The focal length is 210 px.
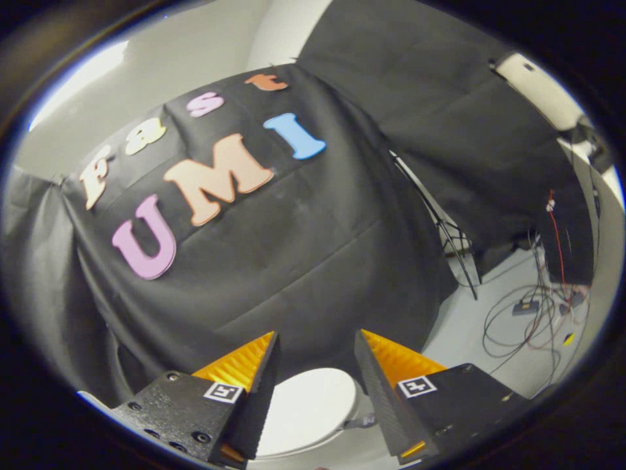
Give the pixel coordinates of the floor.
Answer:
(469, 326)

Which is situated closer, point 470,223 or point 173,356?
point 173,356

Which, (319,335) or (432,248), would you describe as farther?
(432,248)

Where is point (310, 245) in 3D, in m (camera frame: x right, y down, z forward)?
(-0.010, 0.037, 0.674)

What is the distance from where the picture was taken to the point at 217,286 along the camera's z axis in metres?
0.611

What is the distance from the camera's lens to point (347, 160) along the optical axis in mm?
761

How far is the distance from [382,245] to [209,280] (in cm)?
60.4

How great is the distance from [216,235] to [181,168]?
37.0cm

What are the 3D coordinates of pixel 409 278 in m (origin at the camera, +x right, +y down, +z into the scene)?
(0.365, 0.188, 0.725)

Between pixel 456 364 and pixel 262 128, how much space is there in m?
1.247

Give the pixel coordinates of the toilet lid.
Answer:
(307, 407)

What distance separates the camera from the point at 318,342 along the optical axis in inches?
23.75

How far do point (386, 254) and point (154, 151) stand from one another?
1.122 meters

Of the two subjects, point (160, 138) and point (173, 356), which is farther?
point (160, 138)

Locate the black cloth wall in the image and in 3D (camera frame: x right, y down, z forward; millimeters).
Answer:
(313, 261), at (3, 96, 662)

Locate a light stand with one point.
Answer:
(441, 232)

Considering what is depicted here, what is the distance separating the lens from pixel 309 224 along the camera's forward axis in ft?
2.279

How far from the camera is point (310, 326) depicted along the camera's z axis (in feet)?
2.009

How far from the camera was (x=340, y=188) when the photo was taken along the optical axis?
28.94 inches

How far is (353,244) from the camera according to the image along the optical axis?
2.266 ft

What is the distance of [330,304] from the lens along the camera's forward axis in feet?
2.087
